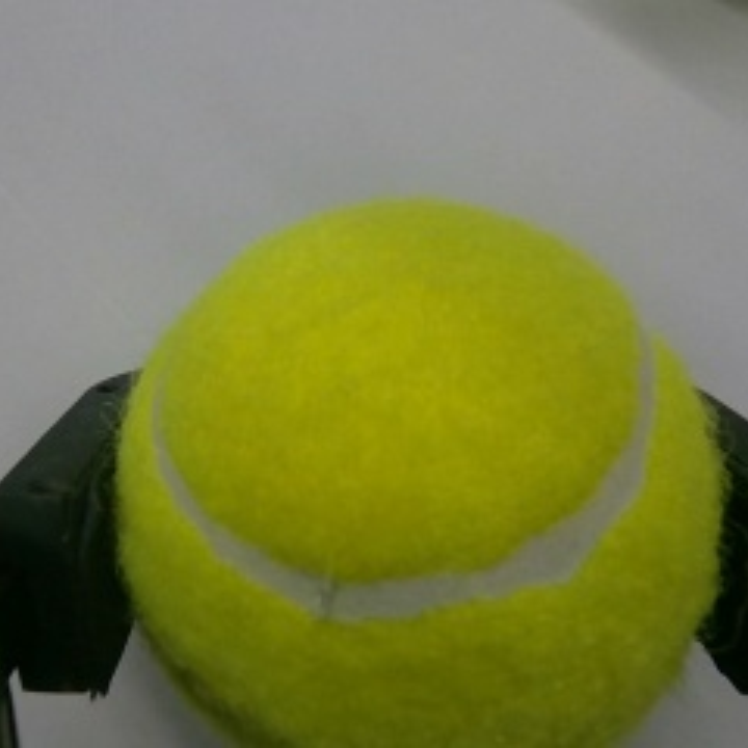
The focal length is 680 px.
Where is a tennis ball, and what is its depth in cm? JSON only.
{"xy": [422, 475], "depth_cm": 6.2}
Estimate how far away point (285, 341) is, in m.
0.07
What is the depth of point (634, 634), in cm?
6.1
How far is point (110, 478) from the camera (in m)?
0.08
